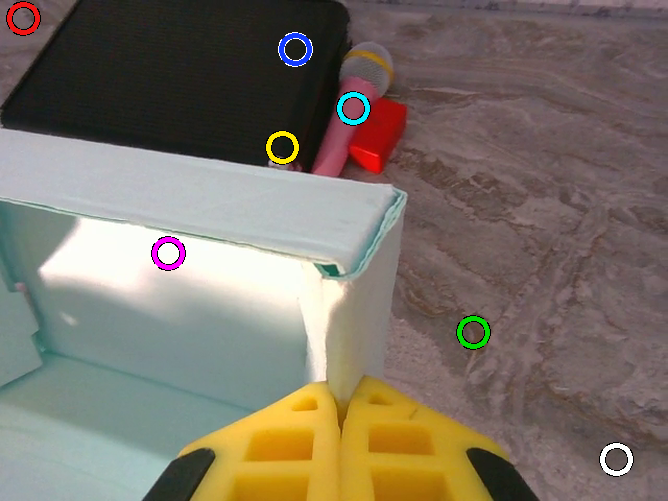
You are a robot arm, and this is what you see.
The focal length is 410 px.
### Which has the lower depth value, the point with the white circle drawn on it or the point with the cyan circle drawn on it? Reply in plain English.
When the point with the white circle drawn on it and the point with the cyan circle drawn on it are compared by distance to the camera, the closer is the point with the white circle drawn on it.

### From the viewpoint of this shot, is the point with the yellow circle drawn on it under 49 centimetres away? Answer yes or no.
yes

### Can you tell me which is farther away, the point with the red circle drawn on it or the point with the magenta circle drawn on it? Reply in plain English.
Comparing the point with the red circle drawn on it with the point with the magenta circle drawn on it, the object at greater depth is the point with the red circle drawn on it.

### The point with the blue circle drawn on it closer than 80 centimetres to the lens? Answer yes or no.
yes

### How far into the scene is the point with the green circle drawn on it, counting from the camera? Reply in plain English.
The point with the green circle drawn on it lies at roughly 31.4 centimetres from the camera.

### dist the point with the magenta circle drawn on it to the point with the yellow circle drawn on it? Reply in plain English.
The direct distance between the point with the magenta circle drawn on it and the point with the yellow circle drawn on it works out to 20.1 centimetres.

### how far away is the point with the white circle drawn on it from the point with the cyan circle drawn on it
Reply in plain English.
Between the point with the cyan circle drawn on it and the point with the white circle drawn on it, the distance is 33.4 centimetres.

